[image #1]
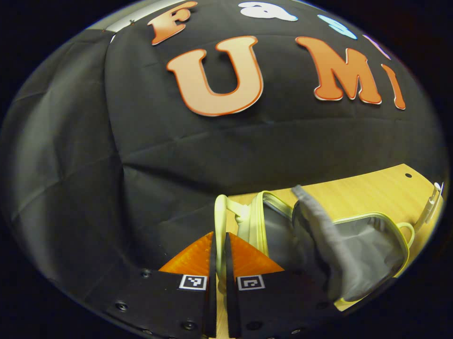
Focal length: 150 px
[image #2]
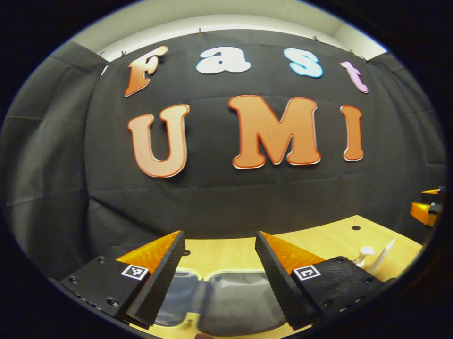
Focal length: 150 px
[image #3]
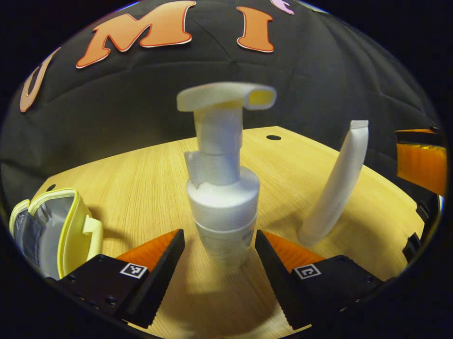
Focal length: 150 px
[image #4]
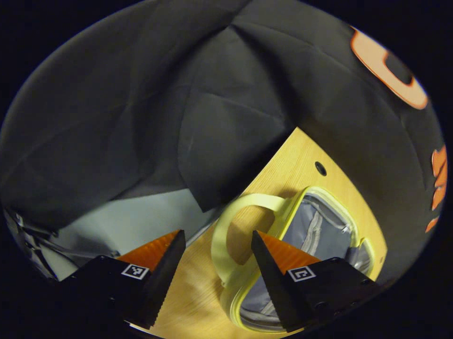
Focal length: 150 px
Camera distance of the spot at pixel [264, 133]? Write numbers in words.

five hundred ninety-six millimetres

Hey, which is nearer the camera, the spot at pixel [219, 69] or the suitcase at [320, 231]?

the suitcase at [320, 231]

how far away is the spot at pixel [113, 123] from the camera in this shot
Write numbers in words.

three hundred thirteen millimetres

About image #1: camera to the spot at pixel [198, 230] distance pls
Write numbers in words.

seven hundred thirteen millimetres

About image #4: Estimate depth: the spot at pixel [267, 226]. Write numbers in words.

one hundred ninety-eight millimetres

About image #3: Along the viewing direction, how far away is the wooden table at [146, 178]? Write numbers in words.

three hundred twenty-three millimetres

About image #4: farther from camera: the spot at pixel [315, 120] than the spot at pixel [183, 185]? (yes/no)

no

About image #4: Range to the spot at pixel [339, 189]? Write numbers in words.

four hundred eighteen millimetres

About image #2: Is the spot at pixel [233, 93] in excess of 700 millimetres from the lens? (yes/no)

no

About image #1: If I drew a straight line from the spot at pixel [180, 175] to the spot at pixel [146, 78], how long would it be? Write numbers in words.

five hundred twenty-six millimetres

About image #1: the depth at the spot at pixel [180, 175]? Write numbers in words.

six hundred sixty millimetres

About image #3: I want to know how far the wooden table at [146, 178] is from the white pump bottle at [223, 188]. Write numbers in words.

three hundred four millimetres

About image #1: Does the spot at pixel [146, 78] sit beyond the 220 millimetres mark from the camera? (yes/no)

yes

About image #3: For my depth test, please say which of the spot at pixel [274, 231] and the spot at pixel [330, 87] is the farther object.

the spot at pixel [330, 87]

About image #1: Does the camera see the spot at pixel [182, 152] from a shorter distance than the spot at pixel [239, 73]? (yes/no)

no

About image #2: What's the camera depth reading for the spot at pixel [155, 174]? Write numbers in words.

six hundred seventeen millimetres

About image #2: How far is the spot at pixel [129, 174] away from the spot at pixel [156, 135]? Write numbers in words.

two hundred sixty-two millimetres

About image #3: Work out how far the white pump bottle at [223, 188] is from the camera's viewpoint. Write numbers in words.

eighty-six millimetres

